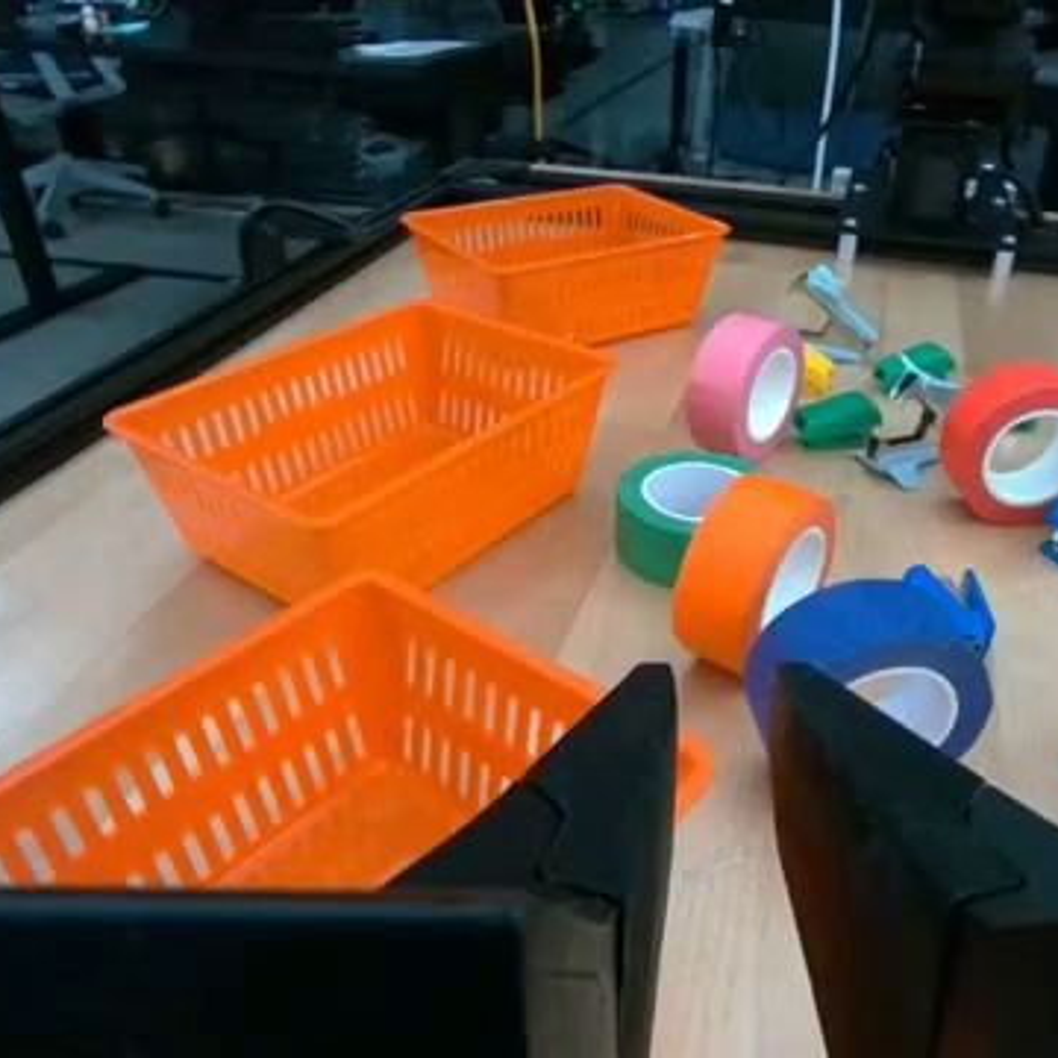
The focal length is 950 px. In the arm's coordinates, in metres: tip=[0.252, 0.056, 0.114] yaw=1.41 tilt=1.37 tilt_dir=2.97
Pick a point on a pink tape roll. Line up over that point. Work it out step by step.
Pink tape roll: pixel (747, 365)
Where the gripper would land: below the picture
Offset right in the picture ≈ 0.041 m
Offset up in the picture ≈ 0.285 m
Picture right, in the arm's axes = (cos(yaw), sin(yaw)) = (cos(1.41), sin(1.41)) = (0.160, 0.987)
Picture up, in the arm's axes = (-sin(yaw), cos(yaw)) = (-0.987, 0.160)
Move = offset right × picture right + offset up × picture up = 0.041 × (0.160, 0.987) + 0.285 × (-0.987, 0.160) = (-0.275, 0.086) m
Goal = tip + move = (0.252, 0.056) + (-0.275, 0.086) = (-0.023, 0.142) m
Distance to move = √((-0.275)² + 0.086²) = 0.288 m
Lined up before the move (within 0.02 m)? 0.288 ≥ 0.02, so no
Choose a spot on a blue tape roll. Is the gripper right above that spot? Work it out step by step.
Blue tape roll: pixel (871, 630)
Where the gripper would land: below the picture
Offset right in the picture ≈ 0.053 m
Offset up in the picture ≈ 0.105 m
Picture right, in the arm's axes = (cos(yaw), sin(yaw)) = (cos(1.41), sin(1.41)) = (0.160, 0.987)
Picture up, in the arm's axes = (-sin(yaw), cos(yaw)) = (-0.987, 0.160)
Move = offset right × picture right + offset up × picture up = 0.053 × (0.160, 0.987) + 0.105 × (-0.987, 0.160) = (-0.095, 0.069) m
Goal = tip + move = (0.252, 0.056) + (-0.095, 0.069) = (0.157, 0.125) m
Distance to move = √((-0.095)² + 0.069²) = 0.117 m
Lined up (within 0.02 m)? 0.117 ≥ 0.02, so no
